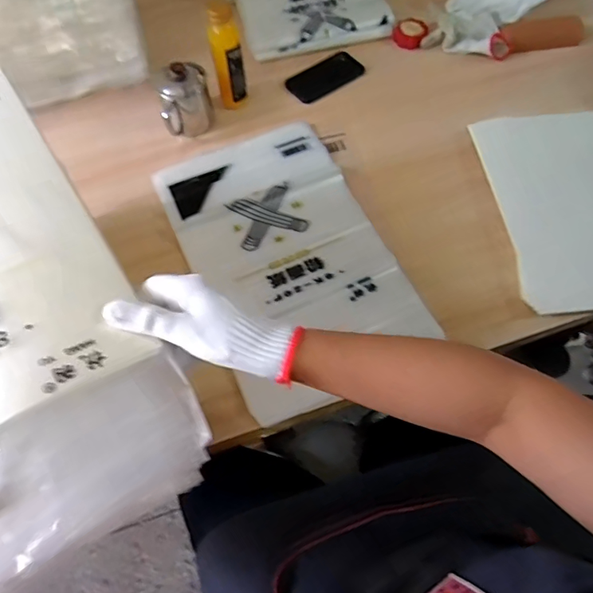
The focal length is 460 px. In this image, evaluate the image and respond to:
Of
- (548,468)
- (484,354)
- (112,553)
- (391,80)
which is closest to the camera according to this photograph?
(548,468)

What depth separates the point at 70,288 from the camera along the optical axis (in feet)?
1.16

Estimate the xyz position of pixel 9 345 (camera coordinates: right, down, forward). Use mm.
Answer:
(-204, 35, 327)

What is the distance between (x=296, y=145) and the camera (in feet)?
2.58

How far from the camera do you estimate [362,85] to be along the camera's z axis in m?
0.85

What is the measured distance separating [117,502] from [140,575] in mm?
1100

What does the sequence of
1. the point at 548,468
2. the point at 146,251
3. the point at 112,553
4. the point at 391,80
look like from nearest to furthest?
the point at 548,468
the point at 146,251
the point at 391,80
the point at 112,553

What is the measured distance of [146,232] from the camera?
704mm

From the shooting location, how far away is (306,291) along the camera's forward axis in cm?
67.4

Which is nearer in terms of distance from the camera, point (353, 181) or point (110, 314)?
point (110, 314)

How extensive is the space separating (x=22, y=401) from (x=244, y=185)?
20.26 inches

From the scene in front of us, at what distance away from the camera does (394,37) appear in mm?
890

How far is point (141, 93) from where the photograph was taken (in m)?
0.88

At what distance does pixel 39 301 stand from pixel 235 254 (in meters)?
0.37

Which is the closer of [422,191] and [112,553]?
[422,191]

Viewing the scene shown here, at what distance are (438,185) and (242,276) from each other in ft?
1.16

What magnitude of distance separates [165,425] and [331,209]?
48.8 centimetres

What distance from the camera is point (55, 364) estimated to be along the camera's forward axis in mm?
326

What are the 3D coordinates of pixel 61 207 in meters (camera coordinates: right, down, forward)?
(-0.201, -0.076, 0.394)

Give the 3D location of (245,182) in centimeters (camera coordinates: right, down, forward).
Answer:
(-8.3, -18.5, 75.0)

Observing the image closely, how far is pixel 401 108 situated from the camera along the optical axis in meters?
0.81

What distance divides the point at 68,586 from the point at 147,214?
3.370 ft
